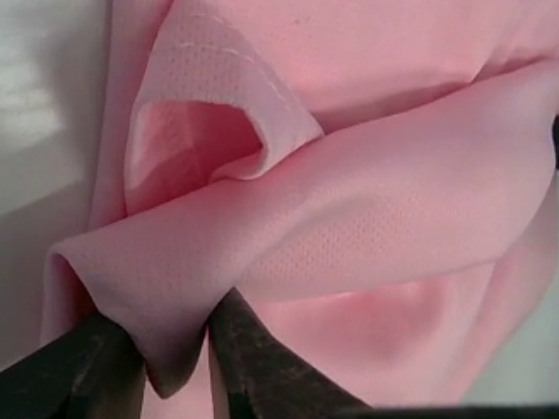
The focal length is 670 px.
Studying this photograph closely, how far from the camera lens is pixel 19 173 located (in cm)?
11.2

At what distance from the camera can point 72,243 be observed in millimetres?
121

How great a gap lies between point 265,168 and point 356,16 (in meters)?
0.045

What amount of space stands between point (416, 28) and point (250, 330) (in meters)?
0.101

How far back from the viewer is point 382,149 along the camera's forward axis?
0.535 feet

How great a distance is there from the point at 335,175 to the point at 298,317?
0.048m

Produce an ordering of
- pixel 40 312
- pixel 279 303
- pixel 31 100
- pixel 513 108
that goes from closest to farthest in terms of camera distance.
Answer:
1. pixel 31 100
2. pixel 40 312
3. pixel 279 303
4. pixel 513 108

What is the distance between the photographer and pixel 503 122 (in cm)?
20.4

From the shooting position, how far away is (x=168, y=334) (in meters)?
0.127

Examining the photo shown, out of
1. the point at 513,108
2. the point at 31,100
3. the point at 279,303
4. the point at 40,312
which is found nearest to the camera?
the point at 31,100

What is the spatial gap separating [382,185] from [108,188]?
0.066 meters

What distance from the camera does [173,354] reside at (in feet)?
0.429

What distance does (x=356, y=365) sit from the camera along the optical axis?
7.80 inches

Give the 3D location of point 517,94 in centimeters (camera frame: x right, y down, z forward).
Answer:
(7.2, -3.5, 21.6)

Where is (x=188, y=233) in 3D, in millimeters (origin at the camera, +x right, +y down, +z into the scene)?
(-18, 5, 128)

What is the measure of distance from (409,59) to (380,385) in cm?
9.6

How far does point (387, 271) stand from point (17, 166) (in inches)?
3.94

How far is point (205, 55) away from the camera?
121 mm

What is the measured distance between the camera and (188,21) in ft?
0.398

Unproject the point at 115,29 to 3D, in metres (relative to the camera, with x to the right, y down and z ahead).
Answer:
(-0.029, -0.032, 0.117)

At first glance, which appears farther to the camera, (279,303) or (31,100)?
(279,303)

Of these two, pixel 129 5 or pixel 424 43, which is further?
pixel 424 43

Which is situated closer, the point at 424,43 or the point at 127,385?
the point at 127,385
